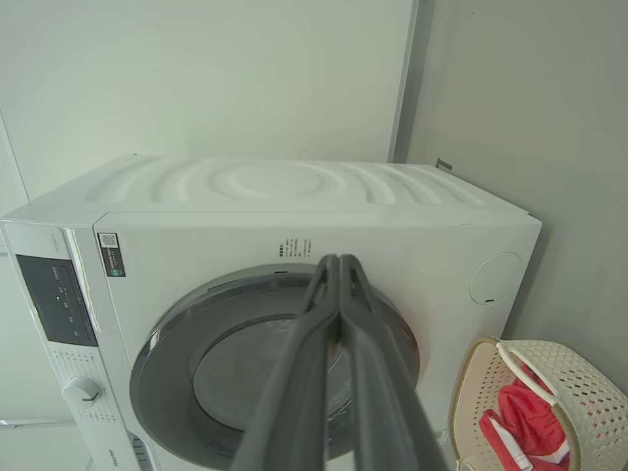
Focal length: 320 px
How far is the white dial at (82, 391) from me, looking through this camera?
0.427 meters.
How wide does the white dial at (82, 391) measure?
0.045 meters.
